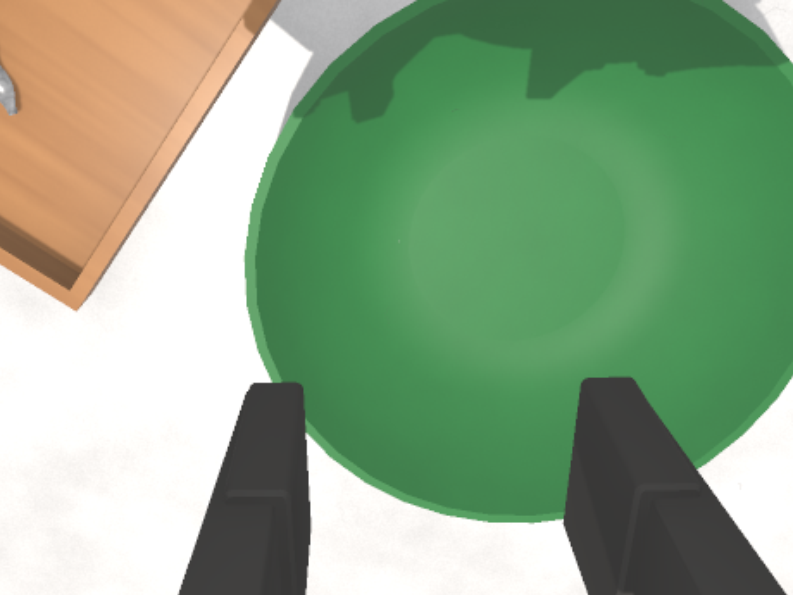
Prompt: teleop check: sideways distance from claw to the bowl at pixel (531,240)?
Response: 4.5 cm to the right

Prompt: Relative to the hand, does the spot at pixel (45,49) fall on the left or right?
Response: Left

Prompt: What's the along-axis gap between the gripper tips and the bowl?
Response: Around 14.9 cm

